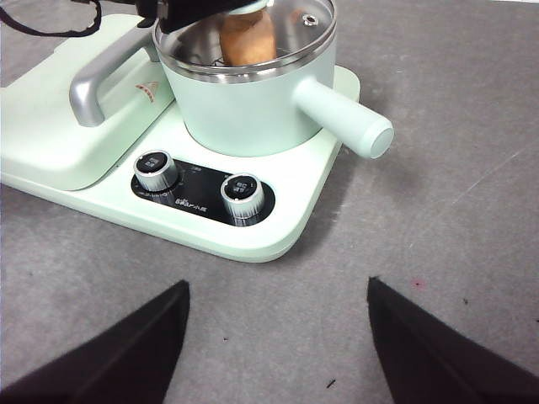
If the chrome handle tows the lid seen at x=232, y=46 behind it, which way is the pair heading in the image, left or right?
left
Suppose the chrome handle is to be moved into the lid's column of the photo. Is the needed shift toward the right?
yes
